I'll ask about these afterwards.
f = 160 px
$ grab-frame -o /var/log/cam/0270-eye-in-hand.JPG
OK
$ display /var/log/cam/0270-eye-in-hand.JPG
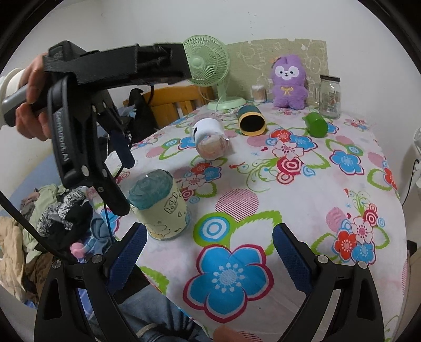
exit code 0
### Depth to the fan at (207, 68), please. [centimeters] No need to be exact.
48 cm

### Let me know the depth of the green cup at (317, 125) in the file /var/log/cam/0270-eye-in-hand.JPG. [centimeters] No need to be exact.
29 cm

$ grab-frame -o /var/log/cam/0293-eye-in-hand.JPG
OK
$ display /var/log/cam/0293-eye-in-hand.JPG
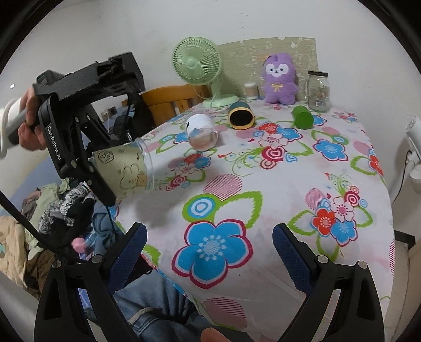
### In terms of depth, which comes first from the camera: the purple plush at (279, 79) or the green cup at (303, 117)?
The green cup

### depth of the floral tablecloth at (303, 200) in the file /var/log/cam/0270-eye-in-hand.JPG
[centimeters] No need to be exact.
19 cm

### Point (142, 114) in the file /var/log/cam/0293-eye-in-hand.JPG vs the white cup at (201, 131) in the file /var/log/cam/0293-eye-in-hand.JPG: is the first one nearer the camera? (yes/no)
No

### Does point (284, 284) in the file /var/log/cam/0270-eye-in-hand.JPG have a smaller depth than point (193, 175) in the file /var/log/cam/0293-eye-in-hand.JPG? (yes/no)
Yes

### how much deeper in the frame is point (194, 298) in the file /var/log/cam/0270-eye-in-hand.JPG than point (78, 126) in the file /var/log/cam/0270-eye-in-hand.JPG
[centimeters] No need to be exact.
5 cm

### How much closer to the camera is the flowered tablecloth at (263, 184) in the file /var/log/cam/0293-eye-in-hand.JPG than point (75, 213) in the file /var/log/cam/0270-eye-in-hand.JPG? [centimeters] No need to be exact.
38 cm

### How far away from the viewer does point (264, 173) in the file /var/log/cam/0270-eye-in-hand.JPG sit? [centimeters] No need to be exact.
26 cm

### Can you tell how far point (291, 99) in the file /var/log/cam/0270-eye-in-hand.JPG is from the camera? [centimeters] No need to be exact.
47 cm

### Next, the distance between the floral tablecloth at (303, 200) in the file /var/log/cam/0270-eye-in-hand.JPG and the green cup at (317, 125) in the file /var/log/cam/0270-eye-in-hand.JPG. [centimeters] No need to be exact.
22 cm

